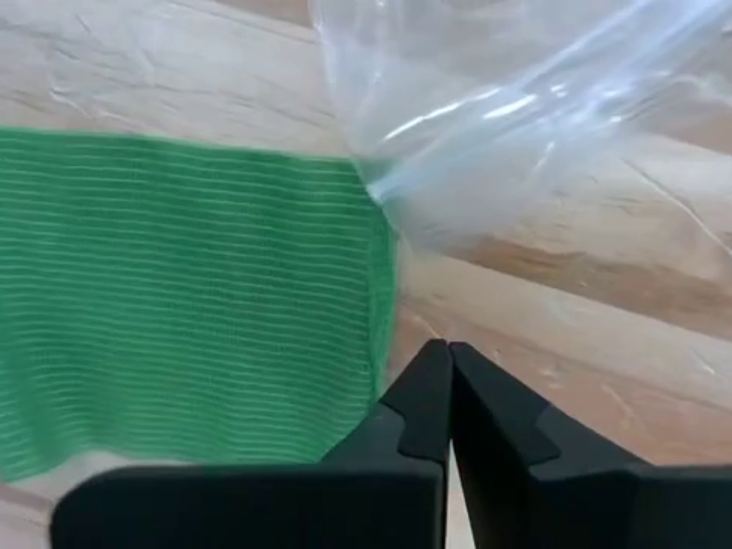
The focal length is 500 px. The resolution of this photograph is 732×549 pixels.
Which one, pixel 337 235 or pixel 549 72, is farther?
pixel 337 235

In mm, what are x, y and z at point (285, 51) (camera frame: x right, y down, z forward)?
(-19, -55, 123)

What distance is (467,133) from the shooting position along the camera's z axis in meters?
0.120

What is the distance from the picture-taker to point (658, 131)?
112mm

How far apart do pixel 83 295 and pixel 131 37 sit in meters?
0.074

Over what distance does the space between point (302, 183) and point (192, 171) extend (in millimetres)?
30

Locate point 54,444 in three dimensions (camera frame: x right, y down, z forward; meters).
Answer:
(-0.102, 0.056, 0.168)

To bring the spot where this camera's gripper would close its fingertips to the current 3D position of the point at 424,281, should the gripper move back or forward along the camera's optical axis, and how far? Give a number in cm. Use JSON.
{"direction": "forward", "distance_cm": 2.5}

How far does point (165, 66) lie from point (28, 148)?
1.85 inches

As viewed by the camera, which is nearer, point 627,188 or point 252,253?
point 627,188

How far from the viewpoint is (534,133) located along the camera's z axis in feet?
0.385

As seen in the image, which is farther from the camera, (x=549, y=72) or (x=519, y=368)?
(x=519, y=368)

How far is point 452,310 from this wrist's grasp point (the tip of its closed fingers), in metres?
0.028

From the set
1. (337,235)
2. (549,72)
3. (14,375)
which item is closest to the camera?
(549,72)

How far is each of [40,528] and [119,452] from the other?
0.052 metres

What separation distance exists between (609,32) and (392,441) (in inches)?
4.04

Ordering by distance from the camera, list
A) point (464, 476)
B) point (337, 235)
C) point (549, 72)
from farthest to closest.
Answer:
1. point (337, 235)
2. point (549, 72)
3. point (464, 476)

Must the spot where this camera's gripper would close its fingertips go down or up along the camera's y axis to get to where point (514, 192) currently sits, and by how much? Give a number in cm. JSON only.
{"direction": "up", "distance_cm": 4.0}

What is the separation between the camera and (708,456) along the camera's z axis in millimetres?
133

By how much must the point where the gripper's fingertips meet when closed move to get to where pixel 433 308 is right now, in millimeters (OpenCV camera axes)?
(0, -10, 27)

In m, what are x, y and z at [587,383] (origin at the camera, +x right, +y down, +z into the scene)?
(0.062, 0.030, 0.133)

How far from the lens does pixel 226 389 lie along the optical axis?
0.152 m

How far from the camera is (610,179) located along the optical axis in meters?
0.117

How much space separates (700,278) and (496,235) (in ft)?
0.175

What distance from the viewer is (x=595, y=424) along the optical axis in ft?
0.448

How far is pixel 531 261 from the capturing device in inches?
4.97

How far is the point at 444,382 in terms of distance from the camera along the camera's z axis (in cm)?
8.2
